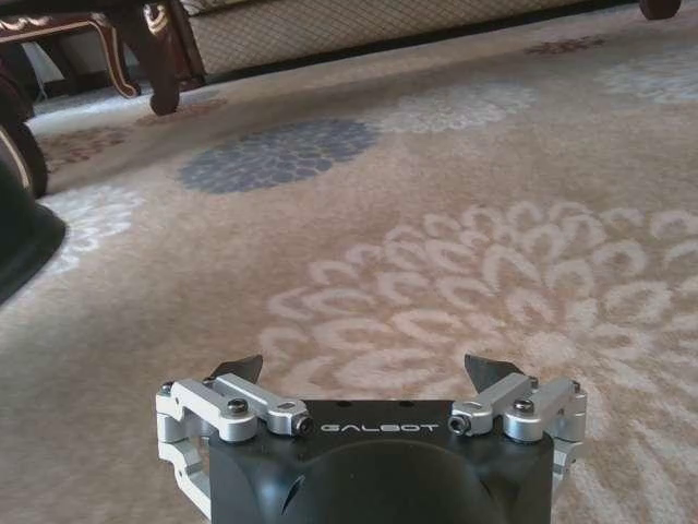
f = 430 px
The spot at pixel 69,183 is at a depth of 34.1 inches.
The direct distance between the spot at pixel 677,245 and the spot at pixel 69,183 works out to 39.1 inches.
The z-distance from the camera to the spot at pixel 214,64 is 67.8 inches.
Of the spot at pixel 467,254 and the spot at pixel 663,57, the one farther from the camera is the spot at pixel 663,57.
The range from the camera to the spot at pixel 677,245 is 13.7 inches.
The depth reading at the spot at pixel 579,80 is 32.4 inches.
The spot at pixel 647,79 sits 29.5 inches from the camera.
